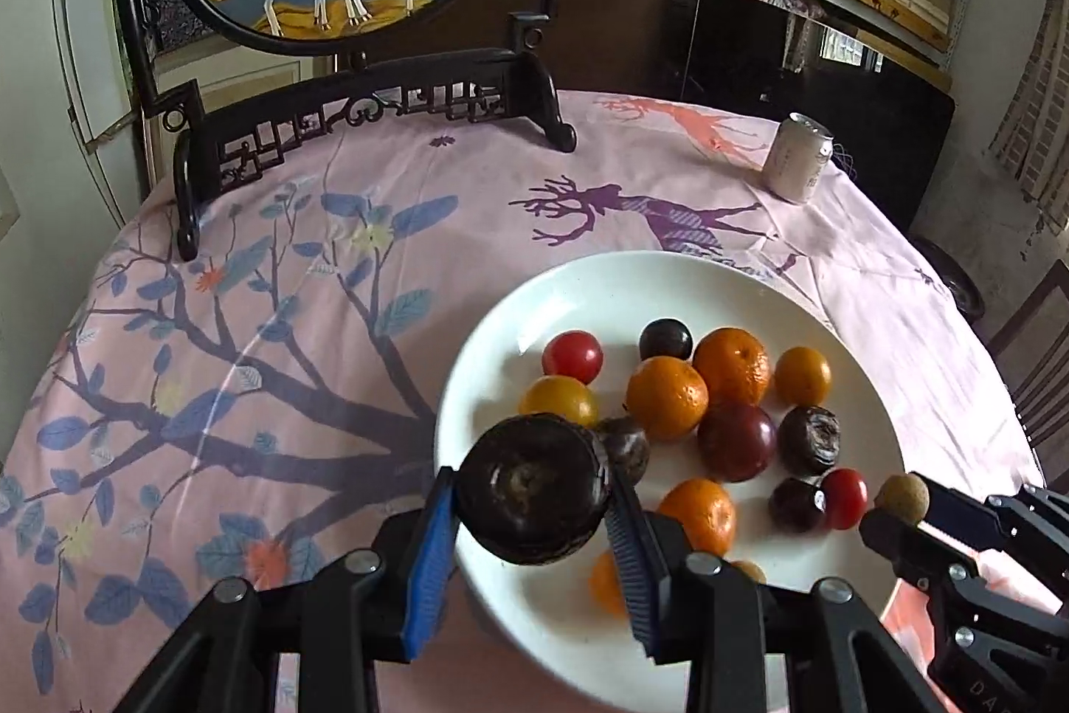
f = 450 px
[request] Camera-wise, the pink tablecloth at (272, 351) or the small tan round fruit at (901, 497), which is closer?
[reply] The small tan round fruit is closest.
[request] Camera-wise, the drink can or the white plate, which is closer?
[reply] The white plate is closest.
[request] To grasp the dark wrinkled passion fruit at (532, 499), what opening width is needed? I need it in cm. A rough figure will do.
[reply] About 4 cm, judging by the image.
